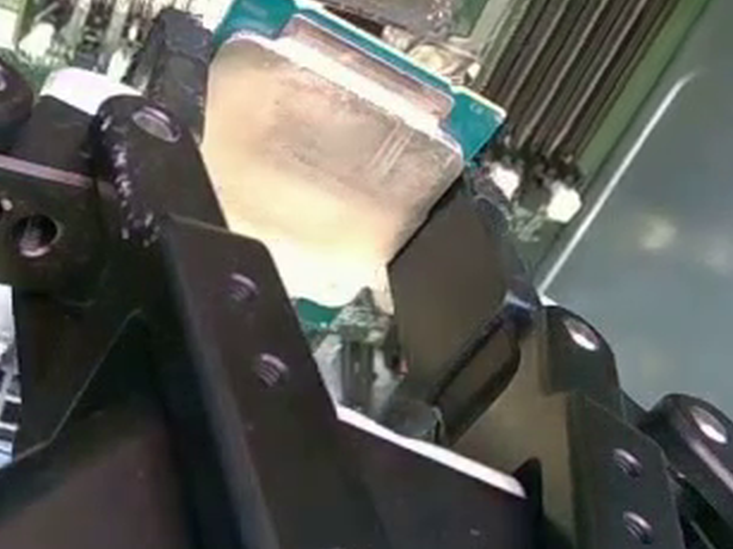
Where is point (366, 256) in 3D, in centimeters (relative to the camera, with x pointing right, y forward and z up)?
(0.0, 15.6, 0.3)

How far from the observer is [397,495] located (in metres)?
0.085

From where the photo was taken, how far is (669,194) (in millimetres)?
269

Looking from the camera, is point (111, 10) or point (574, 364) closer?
point (574, 364)

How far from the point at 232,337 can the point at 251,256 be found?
0.047 ft

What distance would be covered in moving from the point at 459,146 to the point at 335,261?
0.092 ft

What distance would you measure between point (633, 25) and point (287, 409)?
0.226 m

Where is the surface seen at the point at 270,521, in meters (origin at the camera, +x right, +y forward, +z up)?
(-0.007, 0.065, -0.017)

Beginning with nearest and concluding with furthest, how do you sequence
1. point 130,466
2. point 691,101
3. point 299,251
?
point 130,466
point 299,251
point 691,101

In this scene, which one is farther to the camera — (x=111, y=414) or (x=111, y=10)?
(x=111, y=10)

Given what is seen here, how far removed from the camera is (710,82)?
0.264 m

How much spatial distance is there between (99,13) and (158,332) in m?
0.192

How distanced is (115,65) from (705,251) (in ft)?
0.524

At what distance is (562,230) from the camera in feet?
1.035

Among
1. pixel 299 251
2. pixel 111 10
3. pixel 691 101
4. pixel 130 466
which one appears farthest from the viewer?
pixel 691 101

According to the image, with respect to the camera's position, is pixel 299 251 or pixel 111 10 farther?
pixel 111 10

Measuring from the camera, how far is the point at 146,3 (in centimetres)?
25.0

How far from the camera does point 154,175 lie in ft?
0.324

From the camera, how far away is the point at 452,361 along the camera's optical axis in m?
0.133

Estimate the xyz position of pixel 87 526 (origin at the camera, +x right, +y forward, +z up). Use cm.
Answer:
(-1.9, 6.5, -1.7)

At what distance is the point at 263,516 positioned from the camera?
6.5cm

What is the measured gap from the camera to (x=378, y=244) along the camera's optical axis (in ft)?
0.508

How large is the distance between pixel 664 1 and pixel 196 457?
0.233 meters
